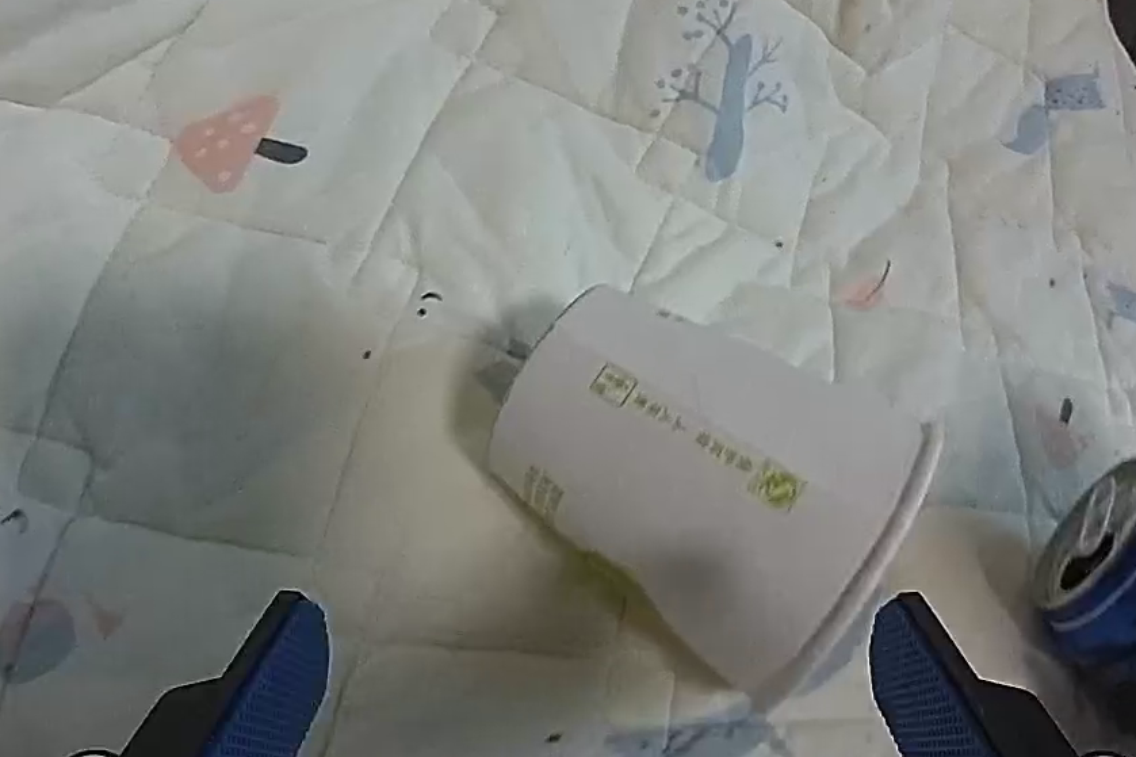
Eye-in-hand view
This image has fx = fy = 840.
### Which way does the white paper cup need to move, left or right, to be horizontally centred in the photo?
left

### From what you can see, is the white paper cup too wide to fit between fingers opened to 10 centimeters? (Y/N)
N

